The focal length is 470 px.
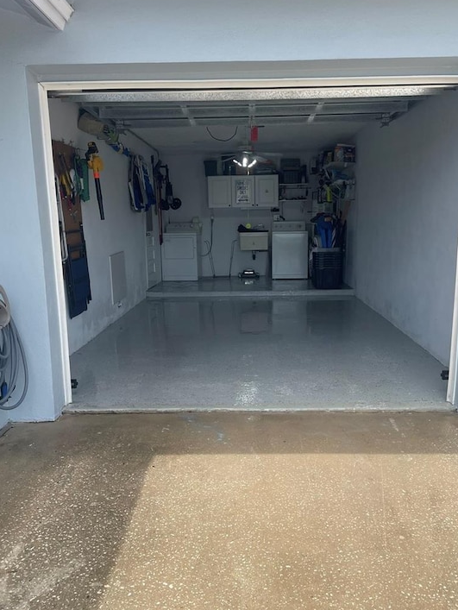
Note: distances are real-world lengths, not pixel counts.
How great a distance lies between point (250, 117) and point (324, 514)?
4.25 m

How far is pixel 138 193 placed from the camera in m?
7.04

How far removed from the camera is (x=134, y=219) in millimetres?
7166

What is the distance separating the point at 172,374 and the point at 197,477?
1.65 meters

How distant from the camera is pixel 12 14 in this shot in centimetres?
278

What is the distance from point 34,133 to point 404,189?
12.4 ft

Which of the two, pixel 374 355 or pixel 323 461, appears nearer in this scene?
pixel 323 461

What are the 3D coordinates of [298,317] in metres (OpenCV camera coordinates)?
(0.91, 0.17, 6.16)

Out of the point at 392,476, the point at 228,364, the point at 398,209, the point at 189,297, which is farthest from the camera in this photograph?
the point at 189,297

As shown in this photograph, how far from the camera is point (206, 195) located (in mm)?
9663

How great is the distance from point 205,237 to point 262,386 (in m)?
6.51

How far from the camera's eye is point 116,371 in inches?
161

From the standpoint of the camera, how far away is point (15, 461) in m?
2.63

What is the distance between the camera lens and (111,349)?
4811 millimetres

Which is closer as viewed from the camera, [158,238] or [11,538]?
[11,538]

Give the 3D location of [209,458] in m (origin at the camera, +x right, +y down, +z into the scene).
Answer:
(-0.11, 0.85, 2.59)

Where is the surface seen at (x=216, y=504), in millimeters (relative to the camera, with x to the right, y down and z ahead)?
(-56, 932, 2171)

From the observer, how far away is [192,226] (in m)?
9.24

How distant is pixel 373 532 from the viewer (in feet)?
6.34

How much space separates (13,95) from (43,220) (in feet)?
2.34

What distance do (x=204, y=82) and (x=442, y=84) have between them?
59.1 inches

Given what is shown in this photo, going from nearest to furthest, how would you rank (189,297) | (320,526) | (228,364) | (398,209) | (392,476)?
(320,526) → (392,476) → (228,364) → (398,209) → (189,297)

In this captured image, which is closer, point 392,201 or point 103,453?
point 103,453
